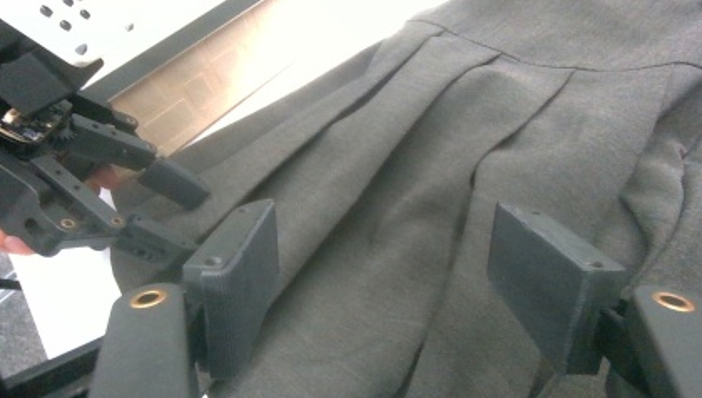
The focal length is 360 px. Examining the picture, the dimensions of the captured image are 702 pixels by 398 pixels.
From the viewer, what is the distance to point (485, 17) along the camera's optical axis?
0.269 metres

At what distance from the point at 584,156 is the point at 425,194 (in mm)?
73

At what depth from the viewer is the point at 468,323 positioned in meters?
0.144

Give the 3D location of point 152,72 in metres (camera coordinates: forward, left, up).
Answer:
(0.273, 0.150, 0.095)

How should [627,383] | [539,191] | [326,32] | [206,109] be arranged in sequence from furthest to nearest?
[326,32]
[206,109]
[539,191]
[627,383]

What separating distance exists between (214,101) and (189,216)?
0.129 metres

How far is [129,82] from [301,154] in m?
0.148

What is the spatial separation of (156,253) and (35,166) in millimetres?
73

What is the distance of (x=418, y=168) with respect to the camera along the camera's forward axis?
198 millimetres

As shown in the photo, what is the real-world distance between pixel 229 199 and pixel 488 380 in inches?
6.99

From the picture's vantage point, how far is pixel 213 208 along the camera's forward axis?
0.791 ft

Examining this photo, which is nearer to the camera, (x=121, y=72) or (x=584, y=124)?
(x=584, y=124)

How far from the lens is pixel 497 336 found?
5.56 inches

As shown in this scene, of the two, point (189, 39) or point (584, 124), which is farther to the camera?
point (189, 39)

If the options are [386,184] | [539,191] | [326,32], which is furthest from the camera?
[326,32]

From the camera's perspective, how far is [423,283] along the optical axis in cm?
17.2

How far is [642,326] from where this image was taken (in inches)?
2.29

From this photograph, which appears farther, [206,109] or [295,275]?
[206,109]

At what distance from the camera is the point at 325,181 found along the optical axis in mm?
197

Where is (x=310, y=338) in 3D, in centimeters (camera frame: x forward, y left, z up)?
(17.1, 1.9, -6.6)

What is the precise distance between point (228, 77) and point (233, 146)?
3.80 inches

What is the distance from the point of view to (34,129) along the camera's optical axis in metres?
0.183

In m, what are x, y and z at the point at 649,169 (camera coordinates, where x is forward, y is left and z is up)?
(0.177, -0.147, 0.014)
